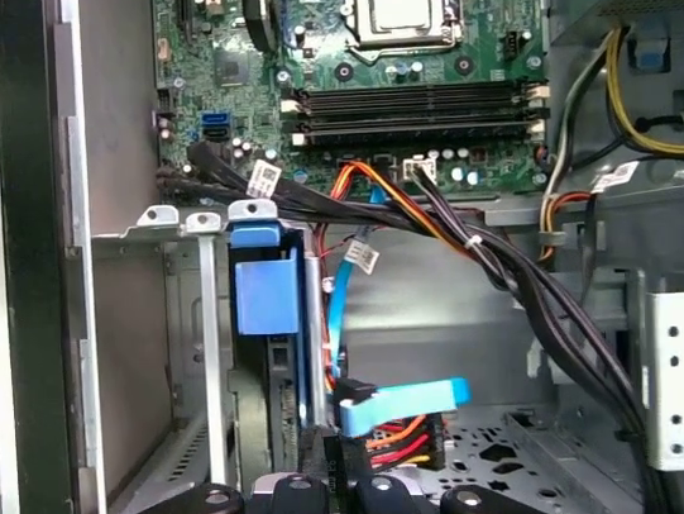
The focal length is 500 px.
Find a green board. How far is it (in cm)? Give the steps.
Pixel: (220, 72)
Edges: (157, 67), (541, 67)
Apparent span = 541 - 157 = 384 px
Actual span ≈ 24.2 cm
Distance from the camera = focal length × actual span / apparent span = 500 × 24.2 / 384 = 31.5 cm
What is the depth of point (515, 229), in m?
0.323
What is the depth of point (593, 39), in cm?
30.9
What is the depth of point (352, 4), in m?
0.313
